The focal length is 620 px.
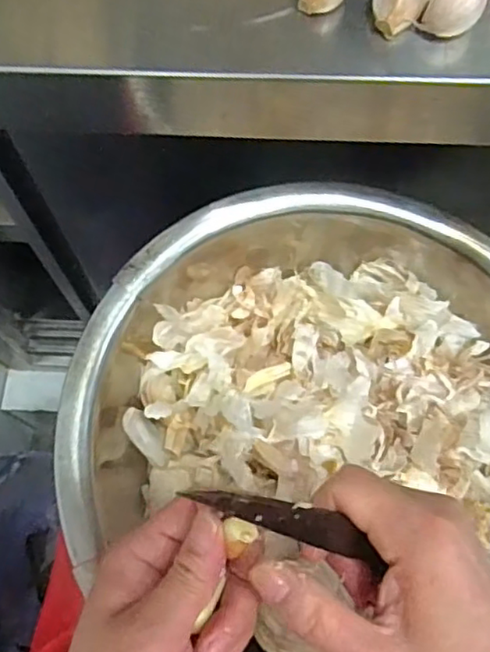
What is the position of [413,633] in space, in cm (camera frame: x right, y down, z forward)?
(6.3, 11.4, 23.2)

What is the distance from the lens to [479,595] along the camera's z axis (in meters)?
0.238

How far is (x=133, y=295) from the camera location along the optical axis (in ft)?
1.249

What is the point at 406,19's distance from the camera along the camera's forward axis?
0.300 m

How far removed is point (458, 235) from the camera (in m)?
0.401

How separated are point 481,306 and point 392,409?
0.314 feet

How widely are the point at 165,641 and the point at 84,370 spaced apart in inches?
6.52

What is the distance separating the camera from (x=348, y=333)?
1.389 ft

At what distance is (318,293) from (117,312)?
145mm

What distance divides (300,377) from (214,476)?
88 millimetres

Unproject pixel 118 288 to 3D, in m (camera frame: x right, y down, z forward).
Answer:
(-0.077, -0.023, 0.377)

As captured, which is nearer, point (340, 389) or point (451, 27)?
point (451, 27)

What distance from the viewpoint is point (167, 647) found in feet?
0.799

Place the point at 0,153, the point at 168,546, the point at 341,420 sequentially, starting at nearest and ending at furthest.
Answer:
1. the point at 168,546
2. the point at 341,420
3. the point at 0,153

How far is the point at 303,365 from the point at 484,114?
0.235m

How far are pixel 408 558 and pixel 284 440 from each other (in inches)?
6.59

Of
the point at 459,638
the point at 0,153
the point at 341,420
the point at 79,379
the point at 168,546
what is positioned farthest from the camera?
the point at 0,153

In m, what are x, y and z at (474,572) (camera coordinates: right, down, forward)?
(0.088, 0.095, 0.241)

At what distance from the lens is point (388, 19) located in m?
0.298

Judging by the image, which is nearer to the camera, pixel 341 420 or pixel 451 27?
pixel 451 27

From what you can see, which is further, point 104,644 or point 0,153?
point 0,153

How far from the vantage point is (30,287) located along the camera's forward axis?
87.5cm

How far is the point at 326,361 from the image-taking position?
424mm
